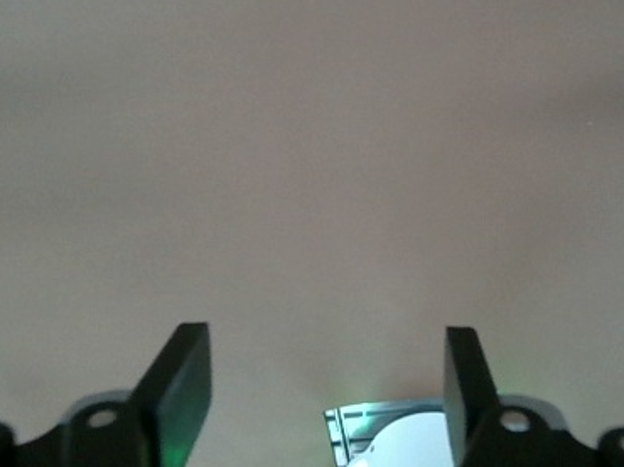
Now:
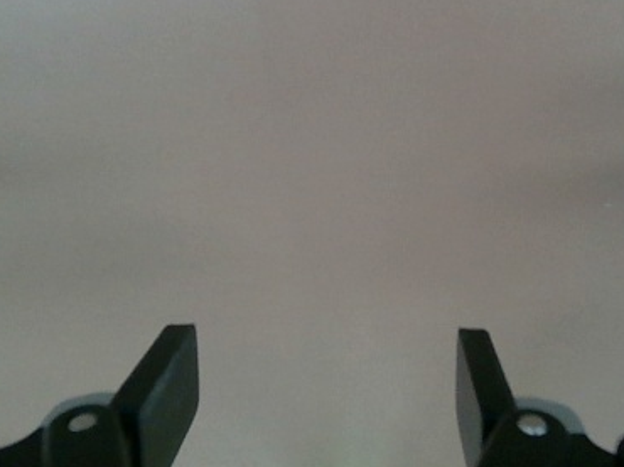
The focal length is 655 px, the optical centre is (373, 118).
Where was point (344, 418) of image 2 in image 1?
[343, 329]
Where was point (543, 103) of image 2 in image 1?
[529, 27]
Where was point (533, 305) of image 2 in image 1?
[519, 220]
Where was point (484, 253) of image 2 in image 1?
[473, 173]
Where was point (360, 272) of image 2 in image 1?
[354, 194]
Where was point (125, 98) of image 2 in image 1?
[115, 33]
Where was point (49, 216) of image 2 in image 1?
[47, 152]
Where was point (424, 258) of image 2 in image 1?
[415, 179]
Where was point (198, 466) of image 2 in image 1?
hidden
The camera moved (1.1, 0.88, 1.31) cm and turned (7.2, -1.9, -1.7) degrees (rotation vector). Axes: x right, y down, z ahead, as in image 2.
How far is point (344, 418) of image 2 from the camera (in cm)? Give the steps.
In image 1: (343, 329)
Lens distortion: small
Corrected for the turn = (343, 329) rotated by (-7.2, 1.9, 1.7) degrees = (356, 423)
Disparity in x = 356 - 344 = 12 px
Pixels from centre = 356 - 373 = -17 px
Depth = (focal length * move right - pixels from centre * move ahead) / disparity = (655 * 1.1 - (-17) * 1.31) / 12 = (720.5 - (-22.27)) / 12 = 742.77 / 12 = 61.9 cm
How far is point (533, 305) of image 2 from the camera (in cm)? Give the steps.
In image 1: (519, 220)
Lens distortion: small
Corrected for the turn = (519, 220) rotated by (-7.2, 1.9, 1.7) degrees = (542, 312)
Disparity in x = 542 - 533 = 9 px, too small to triangulate
Depth by eye: about 59.0 cm
